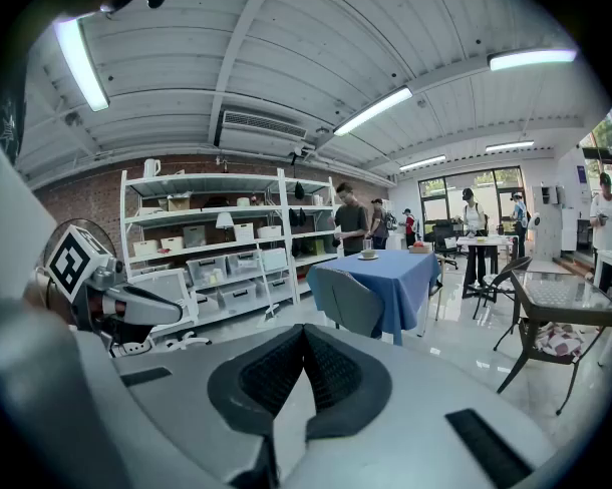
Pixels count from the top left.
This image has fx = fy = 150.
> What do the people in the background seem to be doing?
Standing and working around tables and shelves
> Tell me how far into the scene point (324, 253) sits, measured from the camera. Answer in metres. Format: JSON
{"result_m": 2.86}
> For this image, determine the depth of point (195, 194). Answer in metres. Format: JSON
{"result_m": 1.92}
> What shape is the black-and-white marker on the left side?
Square
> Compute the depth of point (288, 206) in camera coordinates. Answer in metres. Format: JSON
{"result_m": 2.13}
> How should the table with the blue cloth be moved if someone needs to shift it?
Clear the items off the top first
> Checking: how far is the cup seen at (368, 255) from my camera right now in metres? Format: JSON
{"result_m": 1.04}
